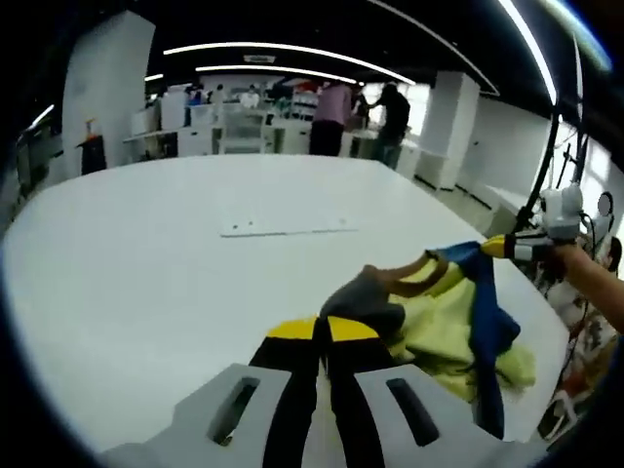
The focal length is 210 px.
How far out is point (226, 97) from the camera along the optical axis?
4550 millimetres

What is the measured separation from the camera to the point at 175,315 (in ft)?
0.675

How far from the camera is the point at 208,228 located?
14.59 inches

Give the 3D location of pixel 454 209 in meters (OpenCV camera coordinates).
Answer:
(2.250, -0.356, 2.941)

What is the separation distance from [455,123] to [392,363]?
4.389 meters

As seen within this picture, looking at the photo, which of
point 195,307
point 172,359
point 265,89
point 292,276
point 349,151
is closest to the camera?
point 172,359

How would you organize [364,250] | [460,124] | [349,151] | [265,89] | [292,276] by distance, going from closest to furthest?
[292,276]
[364,250]
[349,151]
[460,124]
[265,89]

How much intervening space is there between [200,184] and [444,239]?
700mm

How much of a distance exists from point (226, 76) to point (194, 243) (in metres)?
6.325

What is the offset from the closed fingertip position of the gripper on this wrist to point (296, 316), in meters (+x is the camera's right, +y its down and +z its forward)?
(-0.028, 0.060, 0.126)

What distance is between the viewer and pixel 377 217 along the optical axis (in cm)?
51.1

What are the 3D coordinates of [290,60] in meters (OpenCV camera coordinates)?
(-0.857, -4.767, 4.346)

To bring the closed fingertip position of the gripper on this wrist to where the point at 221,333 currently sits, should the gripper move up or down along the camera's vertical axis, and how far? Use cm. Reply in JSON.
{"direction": "down", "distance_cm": 7.4}

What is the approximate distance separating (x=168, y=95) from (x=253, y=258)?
227.1 cm

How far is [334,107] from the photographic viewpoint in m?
1.854

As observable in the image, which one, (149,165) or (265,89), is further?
(265,89)

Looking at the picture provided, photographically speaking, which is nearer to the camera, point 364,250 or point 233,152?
point 364,250

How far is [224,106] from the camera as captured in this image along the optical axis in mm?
1686

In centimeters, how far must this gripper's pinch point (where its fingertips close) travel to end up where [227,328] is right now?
15.9

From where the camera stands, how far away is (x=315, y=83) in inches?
192.36

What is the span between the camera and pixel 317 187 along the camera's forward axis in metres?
0.614

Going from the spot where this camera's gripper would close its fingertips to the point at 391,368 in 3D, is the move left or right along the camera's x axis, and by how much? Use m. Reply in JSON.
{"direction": "right", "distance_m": 0.030}

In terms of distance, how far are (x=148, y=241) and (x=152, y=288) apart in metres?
0.131

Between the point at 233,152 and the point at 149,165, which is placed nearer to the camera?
the point at 149,165

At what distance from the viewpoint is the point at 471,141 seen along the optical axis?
3.462 meters

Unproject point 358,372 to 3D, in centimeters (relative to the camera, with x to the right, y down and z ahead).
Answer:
(1.4, 5.2, 6.2)

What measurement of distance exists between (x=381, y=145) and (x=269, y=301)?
7.846ft
